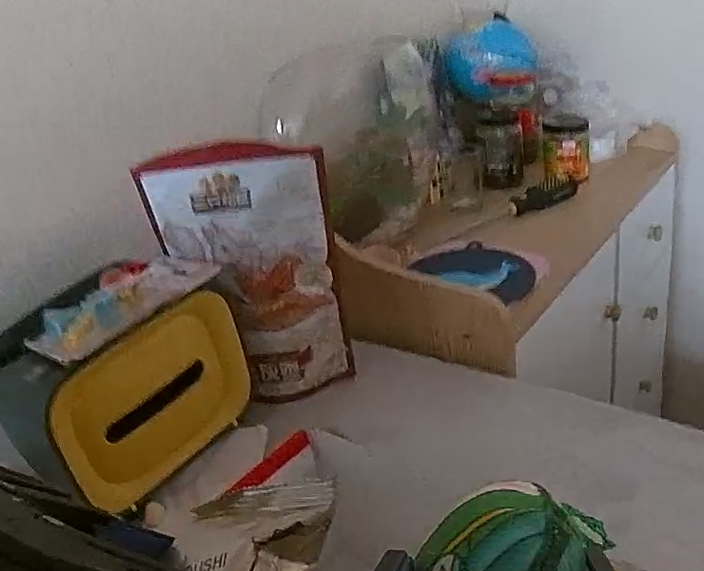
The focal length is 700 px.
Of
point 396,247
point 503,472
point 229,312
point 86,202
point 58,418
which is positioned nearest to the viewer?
point 58,418

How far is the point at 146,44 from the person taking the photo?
0.66 metres

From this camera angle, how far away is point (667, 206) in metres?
1.01

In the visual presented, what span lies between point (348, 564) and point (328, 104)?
501mm

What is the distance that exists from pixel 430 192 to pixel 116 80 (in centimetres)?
41.7

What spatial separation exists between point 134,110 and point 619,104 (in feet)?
2.30

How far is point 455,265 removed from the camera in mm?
741

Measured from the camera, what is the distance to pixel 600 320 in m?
0.82

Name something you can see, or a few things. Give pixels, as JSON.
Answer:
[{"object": "foil packet", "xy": [272, 525]}]

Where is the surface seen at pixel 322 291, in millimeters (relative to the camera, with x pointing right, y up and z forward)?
(-25, -4, 597)

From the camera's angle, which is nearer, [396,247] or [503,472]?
[503,472]

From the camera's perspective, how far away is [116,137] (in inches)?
25.93

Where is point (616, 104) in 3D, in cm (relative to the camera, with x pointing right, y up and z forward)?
(38.2, 28.2, 99.3)

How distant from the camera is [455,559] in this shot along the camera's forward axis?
113mm

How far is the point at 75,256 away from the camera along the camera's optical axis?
25.27 inches

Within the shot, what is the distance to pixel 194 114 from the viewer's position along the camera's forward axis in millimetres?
729

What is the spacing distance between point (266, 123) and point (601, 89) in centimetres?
55.5

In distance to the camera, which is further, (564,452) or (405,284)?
(405,284)
